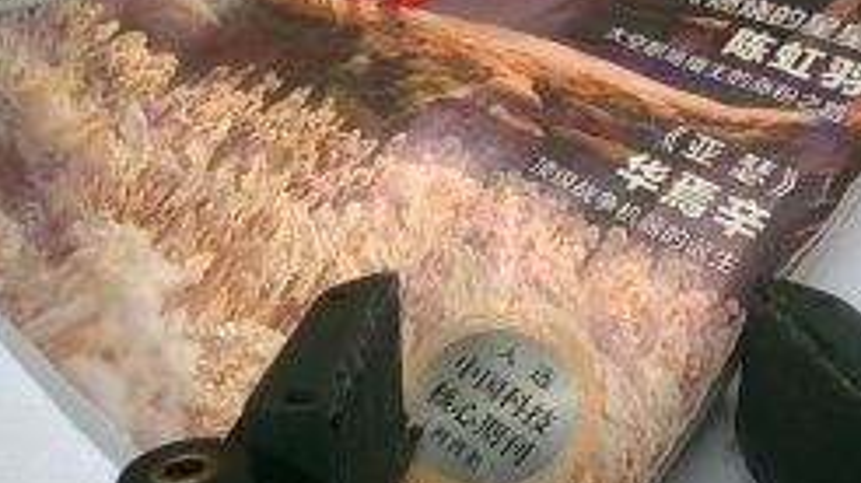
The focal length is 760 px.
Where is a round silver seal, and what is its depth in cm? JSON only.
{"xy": [491, 407], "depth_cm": 9.1}
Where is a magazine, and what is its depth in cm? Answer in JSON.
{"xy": [197, 103], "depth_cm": 13.7}
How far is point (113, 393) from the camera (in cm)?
10.2
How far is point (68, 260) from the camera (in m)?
0.12
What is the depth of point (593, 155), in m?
0.11
